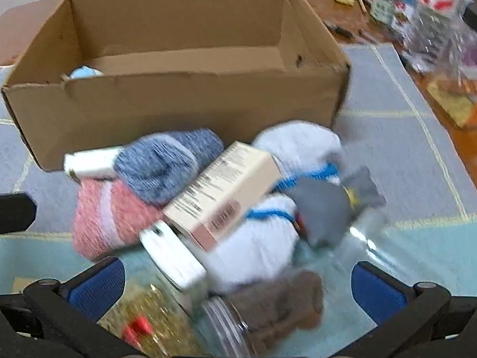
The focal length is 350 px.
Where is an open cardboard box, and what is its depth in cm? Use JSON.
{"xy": [176, 112], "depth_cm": 27.4}
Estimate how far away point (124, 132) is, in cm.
28.4
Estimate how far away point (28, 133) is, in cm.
27.6
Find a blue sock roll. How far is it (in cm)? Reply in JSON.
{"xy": [161, 164], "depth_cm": 23.6}
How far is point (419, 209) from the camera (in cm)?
30.2
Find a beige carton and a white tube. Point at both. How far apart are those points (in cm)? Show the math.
Beige carton: pixel (223, 195), depth: about 22.7 cm
White tube: pixel (93, 161), depth: about 27.2 cm
Offset across the image: about 11.2 cm
Depth offset = 27.2 - 22.7 = 4.5 cm
Distance = sqrt(offset across the image^2 + depth offset^2) = sqrt(11.2^2 + 4.5^2) = 12.1 cm
